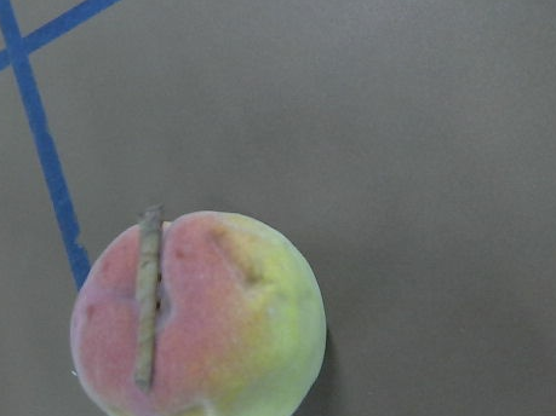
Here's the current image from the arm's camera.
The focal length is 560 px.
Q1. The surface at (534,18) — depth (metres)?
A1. Looks like 0.21 m.

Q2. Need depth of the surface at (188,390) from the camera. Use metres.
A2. 0.16 m.

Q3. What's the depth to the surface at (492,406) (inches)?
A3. 8 in or so.

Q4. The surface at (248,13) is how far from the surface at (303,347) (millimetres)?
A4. Around 148 mm, point to point.

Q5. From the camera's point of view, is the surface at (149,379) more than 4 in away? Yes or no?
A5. Yes.

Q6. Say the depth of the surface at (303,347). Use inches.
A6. 7 in or so.

